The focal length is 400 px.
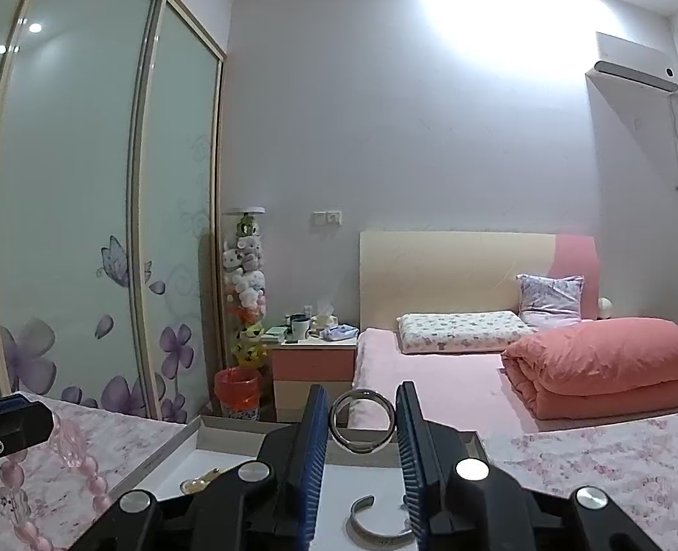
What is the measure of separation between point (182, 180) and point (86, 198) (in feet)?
2.496

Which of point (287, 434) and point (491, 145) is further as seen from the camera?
point (491, 145)

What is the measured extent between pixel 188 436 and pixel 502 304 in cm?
209.0

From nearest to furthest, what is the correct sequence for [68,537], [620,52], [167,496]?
[68,537], [167,496], [620,52]

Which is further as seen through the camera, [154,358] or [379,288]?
[379,288]

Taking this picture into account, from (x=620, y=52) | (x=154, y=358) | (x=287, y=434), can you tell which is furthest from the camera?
(x=620, y=52)

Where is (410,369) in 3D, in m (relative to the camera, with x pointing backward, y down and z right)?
(-1.628, 0.396, 0.301)

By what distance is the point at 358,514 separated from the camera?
0.999 ft

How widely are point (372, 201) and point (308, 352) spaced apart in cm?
94.7

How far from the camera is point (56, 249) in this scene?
1.077 meters

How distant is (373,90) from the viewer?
2265 millimetres

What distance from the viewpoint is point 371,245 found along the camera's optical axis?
2.267 meters

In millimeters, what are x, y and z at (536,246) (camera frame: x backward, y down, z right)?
(-2151, -184, 1169)

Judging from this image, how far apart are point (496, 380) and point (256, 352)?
130.9 centimetres

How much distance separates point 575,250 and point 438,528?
8.239 ft

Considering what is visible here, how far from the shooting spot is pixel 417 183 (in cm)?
227.4

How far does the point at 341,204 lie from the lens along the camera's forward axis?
2.326 meters

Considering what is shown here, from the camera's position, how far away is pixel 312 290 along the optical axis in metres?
2.368

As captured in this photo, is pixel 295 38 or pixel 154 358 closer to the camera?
pixel 154 358

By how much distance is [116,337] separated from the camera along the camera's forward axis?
1.414 metres

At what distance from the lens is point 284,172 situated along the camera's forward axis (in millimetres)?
2349

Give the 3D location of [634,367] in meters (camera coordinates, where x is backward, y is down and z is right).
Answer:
(-0.958, 0.276, 0.917)

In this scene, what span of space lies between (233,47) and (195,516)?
287.0 cm
